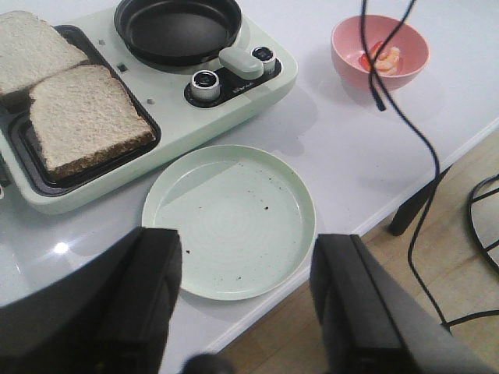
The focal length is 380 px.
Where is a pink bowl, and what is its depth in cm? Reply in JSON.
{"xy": [347, 50], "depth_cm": 57.3}
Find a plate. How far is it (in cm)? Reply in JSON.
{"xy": [238, 206], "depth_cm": 43.4}
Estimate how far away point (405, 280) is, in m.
1.22
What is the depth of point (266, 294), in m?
0.38
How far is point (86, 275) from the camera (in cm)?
8.4
